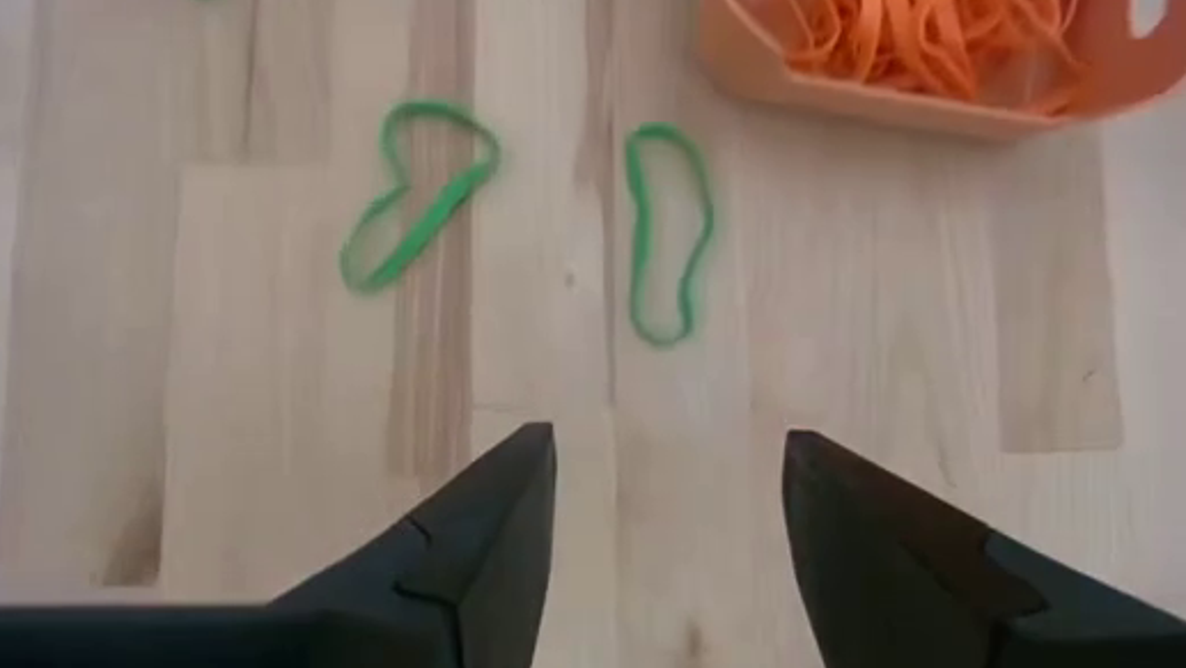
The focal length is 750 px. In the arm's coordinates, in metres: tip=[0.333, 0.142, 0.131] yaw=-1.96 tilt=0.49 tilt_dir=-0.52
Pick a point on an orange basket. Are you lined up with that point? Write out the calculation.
Orange basket: at (1141, 67)
Going straight down, the gripper lands at: (610, 435)
Error right in the picture ≈ 0.165 m
Error up in the picture ≈ 0.116 m
Picture right, in the arm's axes = (cos(yaw), sin(yaw)) = (cos(-1.96), sin(-1.96)) = (-0.379, -0.925)
Picture up, in the arm's axes = (-sin(yaw), cos(yaw)) = (0.925, -0.379)
Move = error right × picture right + error up × picture up = 0.165 × (-0.379, -0.925) + 0.116 × (0.925, -0.379) = (0.045, -0.197) m
New position = tip + move = (0.333, 0.142) + (0.045, -0.197) = (0.378, -0.055) m
Length of the move = √(0.045² + (-0.197)²) = 0.202 m
Lined up (within 0.02 m)? 0.202 ≥ 0.02, so no
